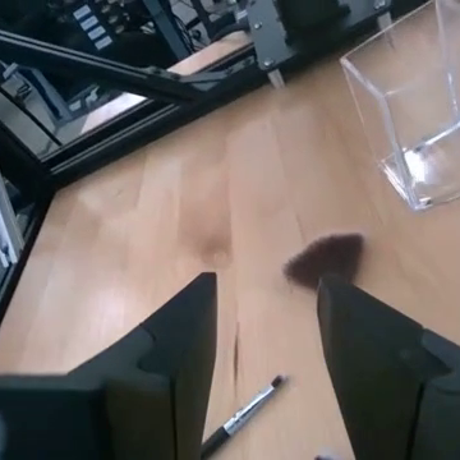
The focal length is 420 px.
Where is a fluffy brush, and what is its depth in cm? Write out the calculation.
Position in the image: (331, 254)
Endpoints: (284, 270), (362, 254)
Apparent span = √((362 − 284)² + (270 − 254)²) = 80 px
True span ≈ 4.7 cm
Distance = focal length × true span / apparent span = 420 × 4.7 / 80 = 24.7 cm
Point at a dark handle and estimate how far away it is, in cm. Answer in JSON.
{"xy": [219, 438], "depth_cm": 20.0}
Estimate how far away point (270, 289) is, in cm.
24.9
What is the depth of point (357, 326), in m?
0.080
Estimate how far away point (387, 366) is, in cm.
6.8
